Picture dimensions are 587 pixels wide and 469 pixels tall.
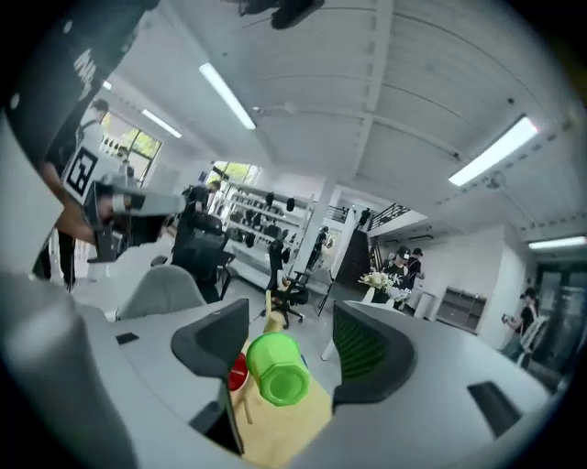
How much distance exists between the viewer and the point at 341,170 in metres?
2.787

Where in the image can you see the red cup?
(239, 372)

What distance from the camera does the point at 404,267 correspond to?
1635mm

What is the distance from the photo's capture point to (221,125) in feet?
7.996

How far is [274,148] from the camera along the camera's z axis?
2970 millimetres

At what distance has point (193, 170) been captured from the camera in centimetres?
477.8

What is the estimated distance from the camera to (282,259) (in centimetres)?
231.8

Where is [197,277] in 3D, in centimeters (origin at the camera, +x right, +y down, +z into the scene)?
(-94.3, 44.4, 121.2)

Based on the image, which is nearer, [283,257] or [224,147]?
[283,257]

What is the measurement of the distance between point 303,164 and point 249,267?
2.723m

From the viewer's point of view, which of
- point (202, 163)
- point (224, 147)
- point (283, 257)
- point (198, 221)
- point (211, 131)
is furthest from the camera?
point (202, 163)

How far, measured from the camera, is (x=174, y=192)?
13.661ft

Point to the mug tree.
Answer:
[271,323]

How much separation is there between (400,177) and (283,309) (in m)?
3.028

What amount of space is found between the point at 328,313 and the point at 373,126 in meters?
3.227

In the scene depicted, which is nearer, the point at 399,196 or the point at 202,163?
the point at 399,196

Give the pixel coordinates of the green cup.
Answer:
(274, 366)

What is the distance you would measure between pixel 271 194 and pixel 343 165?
62.74 inches

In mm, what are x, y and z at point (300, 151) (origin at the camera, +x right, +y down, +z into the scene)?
(190, -1746, 2727)

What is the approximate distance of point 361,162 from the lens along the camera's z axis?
2288 millimetres
